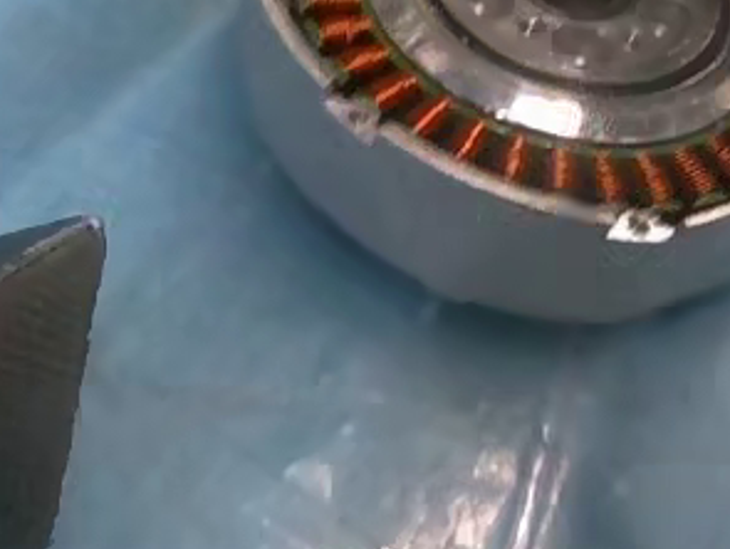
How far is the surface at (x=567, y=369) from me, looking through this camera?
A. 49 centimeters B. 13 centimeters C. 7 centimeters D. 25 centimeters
B
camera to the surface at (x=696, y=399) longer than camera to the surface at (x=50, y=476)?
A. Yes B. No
A
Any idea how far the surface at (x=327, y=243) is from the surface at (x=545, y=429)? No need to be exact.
4 centimeters
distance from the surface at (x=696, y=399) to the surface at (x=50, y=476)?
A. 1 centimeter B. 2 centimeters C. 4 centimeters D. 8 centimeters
D
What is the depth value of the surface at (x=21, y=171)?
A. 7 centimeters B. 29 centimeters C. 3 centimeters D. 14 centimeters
D
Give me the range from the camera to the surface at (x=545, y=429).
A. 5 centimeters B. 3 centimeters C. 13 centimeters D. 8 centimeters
C
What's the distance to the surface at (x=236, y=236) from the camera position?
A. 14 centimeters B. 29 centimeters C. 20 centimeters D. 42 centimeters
A
